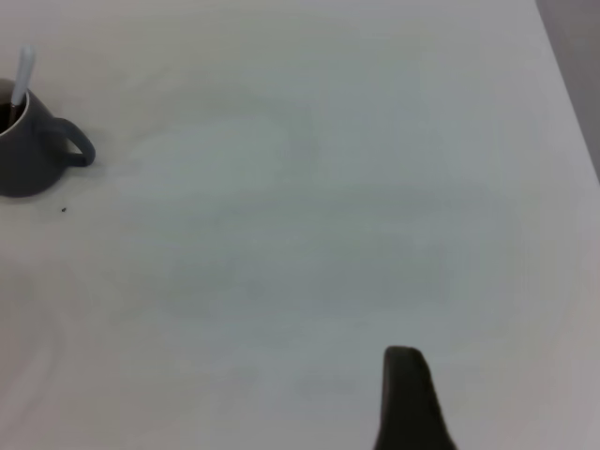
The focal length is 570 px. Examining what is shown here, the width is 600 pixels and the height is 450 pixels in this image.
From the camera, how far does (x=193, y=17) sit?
2.242 feet

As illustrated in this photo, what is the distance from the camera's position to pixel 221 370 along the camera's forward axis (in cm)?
47.3

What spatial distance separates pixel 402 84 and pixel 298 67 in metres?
0.117

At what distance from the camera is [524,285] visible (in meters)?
0.505

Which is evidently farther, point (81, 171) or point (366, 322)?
point (81, 171)

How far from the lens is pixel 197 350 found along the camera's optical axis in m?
0.482

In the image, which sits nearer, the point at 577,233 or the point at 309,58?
the point at 577,233

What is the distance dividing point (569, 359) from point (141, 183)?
0.418 m

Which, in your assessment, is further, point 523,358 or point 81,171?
point 81,171

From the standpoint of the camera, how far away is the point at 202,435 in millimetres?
447

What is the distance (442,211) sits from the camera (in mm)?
544

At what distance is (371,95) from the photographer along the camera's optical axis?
0.617 meters

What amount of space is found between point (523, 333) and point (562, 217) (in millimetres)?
126

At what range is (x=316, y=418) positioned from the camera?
1.482ft

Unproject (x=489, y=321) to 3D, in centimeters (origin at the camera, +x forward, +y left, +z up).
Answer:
(48.9, -16.6, -7.8)

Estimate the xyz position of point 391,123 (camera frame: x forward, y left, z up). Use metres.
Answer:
(0.597, -0.101, 0.112)

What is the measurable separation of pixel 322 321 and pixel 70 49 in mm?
435

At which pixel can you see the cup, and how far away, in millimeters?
(23, 155), 508 millimeters
